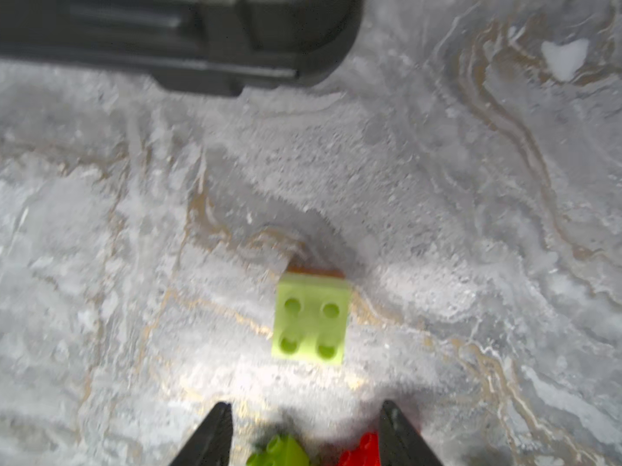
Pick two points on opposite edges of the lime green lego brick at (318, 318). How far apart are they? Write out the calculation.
Actual size ≈ 3.0 cm
Edge pixels: (275, 314), (346, 322)
Apparent size = √((346 − 275)² + (322 − 314)²) = 71 px
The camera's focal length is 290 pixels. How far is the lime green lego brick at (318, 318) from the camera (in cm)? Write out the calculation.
Distance = focal length × actual size ÷ apparent size = 290 × 3.0 ÷ 71 = 12.3 cm
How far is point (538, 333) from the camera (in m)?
0.159
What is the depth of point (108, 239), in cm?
16.4
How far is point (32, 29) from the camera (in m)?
0.101
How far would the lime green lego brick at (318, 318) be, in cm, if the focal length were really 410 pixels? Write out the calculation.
Distance = focal length × actual size ÷ apparent size = 410 × 3.0 ÷ 71 = 17.3 cm
